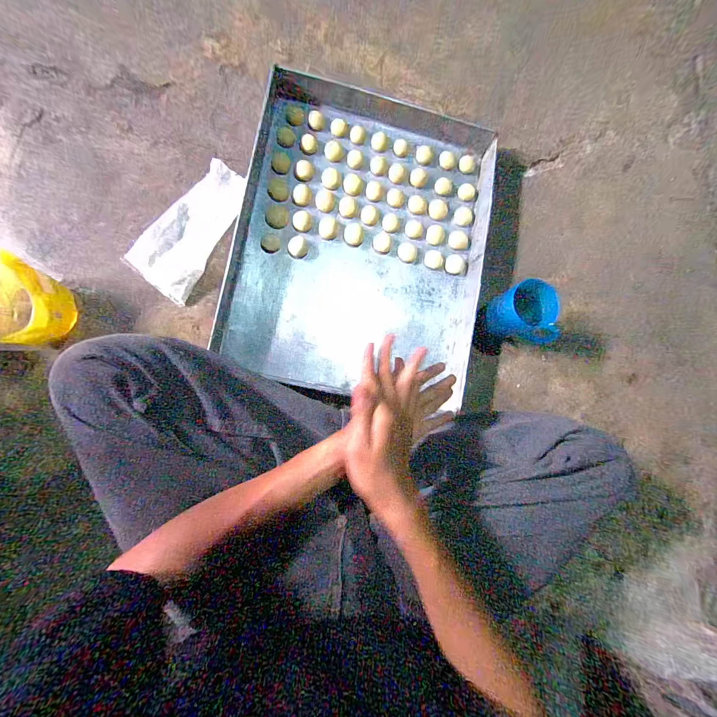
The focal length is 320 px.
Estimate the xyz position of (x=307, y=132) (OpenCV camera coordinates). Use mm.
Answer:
(-89, -393, 558)

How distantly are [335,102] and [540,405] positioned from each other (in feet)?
2.18

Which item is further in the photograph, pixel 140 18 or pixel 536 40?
pixel 536 40

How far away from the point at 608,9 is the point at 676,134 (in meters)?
0.29

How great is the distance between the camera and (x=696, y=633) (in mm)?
547

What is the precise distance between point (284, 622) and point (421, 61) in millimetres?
926

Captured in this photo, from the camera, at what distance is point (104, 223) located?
511mm

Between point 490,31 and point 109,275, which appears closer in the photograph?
point 109,275

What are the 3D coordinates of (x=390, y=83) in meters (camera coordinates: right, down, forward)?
(0.061, -0.520, 0.606)

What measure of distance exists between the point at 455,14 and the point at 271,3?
352 mm

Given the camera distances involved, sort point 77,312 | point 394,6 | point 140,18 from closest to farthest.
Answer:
point 77,312, point 140,18, point 394,6

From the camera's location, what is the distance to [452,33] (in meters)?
0.63

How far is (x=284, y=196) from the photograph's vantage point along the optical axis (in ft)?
1.80

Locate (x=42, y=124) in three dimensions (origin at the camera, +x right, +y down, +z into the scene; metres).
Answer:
(-0.496, -0.367, 0.502)

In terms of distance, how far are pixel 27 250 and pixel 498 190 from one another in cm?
80.2

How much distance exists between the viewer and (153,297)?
51.0 centimetres

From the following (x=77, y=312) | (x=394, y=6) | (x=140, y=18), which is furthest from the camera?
(x=394, y=6)

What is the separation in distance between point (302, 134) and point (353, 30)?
0.813ft

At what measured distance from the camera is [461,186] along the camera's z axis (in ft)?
1.99

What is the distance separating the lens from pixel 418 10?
622 millimetres

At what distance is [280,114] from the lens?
0.54 m

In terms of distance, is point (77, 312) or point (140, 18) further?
point (140, 18)

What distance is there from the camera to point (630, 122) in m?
0.67
